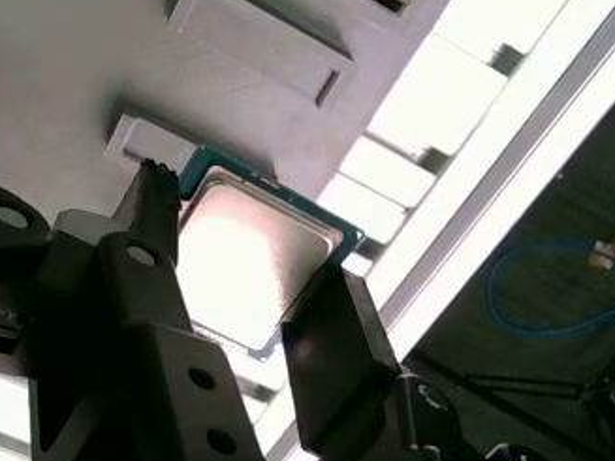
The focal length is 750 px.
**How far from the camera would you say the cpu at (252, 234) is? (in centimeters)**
It's 15.3cm away.

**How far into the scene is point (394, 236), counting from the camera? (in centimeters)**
Roughly 29.1cm.

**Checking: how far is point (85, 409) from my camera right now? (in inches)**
Around 3.7in.

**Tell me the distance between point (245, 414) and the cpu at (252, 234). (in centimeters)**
The distance is about 7.0cm.

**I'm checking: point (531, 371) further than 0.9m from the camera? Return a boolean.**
True

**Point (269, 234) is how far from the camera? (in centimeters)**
15.4cm.

